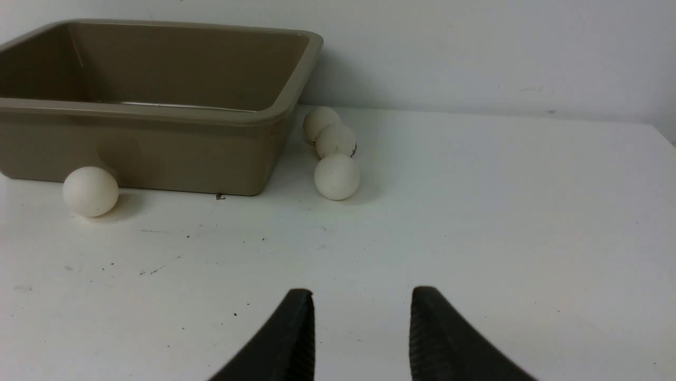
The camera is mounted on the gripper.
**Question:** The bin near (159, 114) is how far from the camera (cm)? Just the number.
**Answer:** 35.0

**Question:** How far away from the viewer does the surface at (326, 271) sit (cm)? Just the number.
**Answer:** 34.9

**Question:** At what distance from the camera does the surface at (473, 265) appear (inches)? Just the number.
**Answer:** 14.0

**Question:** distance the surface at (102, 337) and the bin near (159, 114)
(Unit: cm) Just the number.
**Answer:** 15.7

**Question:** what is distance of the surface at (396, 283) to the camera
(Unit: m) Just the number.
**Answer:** 0.340

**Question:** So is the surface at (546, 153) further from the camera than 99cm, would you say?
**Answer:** No

